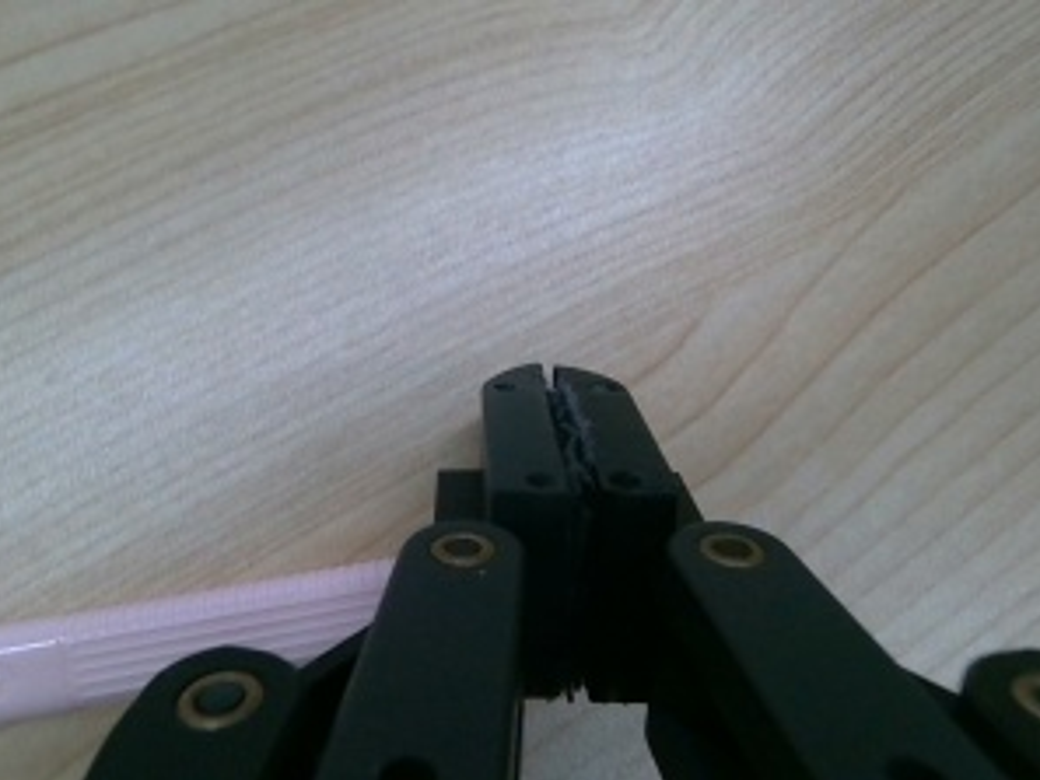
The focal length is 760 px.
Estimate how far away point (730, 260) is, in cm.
11.8
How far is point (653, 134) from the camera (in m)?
0.118
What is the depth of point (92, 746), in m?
0.101
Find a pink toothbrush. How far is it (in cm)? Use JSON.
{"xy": [1, 673], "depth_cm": 10.0}
